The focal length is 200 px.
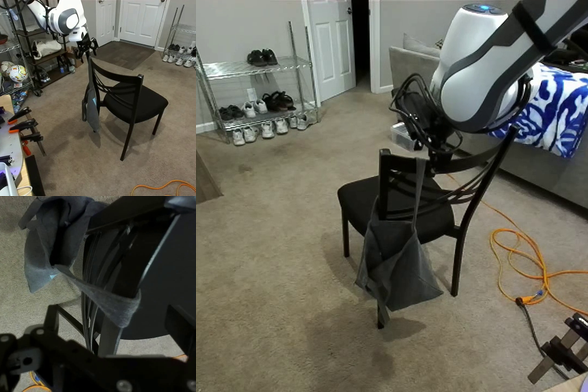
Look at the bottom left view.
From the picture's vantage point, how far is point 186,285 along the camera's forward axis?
0.718 metres

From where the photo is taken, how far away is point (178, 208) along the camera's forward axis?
13.5 cm

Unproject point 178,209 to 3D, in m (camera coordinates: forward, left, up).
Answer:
(0.136, -0.051, 0.055)

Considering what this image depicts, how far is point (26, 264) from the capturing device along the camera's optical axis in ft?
1.749

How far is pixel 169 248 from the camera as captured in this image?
65.8cm

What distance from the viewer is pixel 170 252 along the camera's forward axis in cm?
66.2

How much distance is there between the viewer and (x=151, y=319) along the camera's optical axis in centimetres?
69.8

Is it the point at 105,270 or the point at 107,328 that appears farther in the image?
the point at 105,270

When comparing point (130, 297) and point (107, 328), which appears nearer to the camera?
point (130, 297)

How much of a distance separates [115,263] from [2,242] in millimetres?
827

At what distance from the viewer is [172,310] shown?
159mm

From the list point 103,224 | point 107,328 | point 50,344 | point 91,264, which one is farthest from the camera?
point 91,264

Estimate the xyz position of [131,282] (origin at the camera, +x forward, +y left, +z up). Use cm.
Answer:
(17.2, -2.8, 1.0)

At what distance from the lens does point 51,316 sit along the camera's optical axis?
13.4 centimetres

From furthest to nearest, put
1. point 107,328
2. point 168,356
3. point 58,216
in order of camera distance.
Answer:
1. point 168,356
2. point 58,216
3. point 107,328

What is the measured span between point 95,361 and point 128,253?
0.448 ft

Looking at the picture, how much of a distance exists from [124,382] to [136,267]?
0.385ft

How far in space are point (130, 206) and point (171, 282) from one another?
0.544 m

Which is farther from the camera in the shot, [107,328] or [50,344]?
[107,328]

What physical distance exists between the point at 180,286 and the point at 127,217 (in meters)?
0.573

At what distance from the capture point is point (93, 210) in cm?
35.5

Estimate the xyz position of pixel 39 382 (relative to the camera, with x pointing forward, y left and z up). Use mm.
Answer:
(1136, 341, -519)

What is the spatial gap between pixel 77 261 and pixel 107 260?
0.844 m
